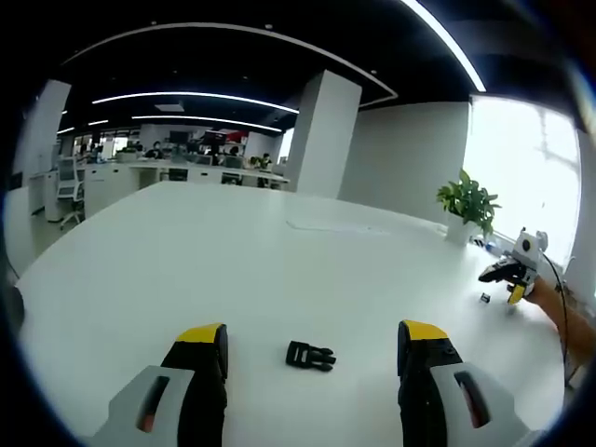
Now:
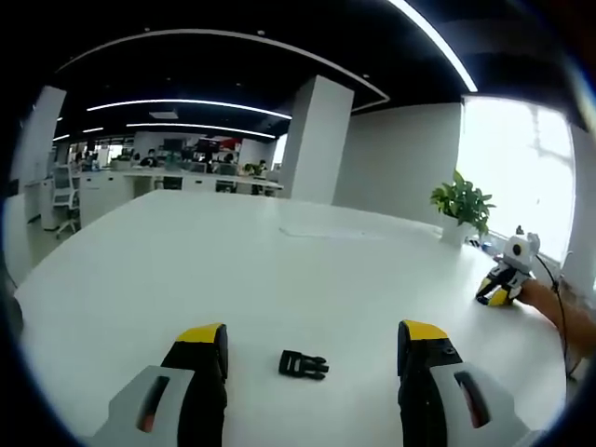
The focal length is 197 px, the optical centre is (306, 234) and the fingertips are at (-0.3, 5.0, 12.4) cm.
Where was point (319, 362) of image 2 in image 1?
[326, 354]
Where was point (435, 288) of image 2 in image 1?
[439, 285]
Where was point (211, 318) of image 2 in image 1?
[212, 316]
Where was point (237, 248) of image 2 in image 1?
[243, 239]
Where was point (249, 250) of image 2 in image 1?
[255, 241]
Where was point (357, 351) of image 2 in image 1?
[362, 344]
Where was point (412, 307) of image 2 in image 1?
[414, 304]
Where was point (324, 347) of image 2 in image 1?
[330, 339]
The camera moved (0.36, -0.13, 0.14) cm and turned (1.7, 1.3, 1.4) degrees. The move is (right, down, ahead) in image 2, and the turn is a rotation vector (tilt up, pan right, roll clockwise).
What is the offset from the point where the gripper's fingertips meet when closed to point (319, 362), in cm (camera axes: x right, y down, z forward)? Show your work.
In image 1: (326, 354)
Lens distortion: too large to triangulate
Depth by eye ~ 11.1 cm
Right of the camera ~ 0.8 cm
Down from the camera ~ 8.5 cm
Offset = (right, down, depth) - fingertips = (0.8, 8.5, 11.1) - (-0.3, 5.0, 12.4) = (1.1, 3.5, -1.3) cm
Between the fingers? no
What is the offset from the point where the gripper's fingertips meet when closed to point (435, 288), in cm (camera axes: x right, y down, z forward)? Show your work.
In image 1: (439, 285)
Lens distortion: too large to triangulate
Depth by eye ~ 26.3 cm
Right of the camera ~ 20.9 cm
Down from the camera ~ 8.6 cm
Offset = (right, down, depth) - fingertips = (20.9, 8.6, 26.3) - (-0.3, 5.0, 12.4) = (21.2, 3.6, 13.9) cm
Between the fingers? no
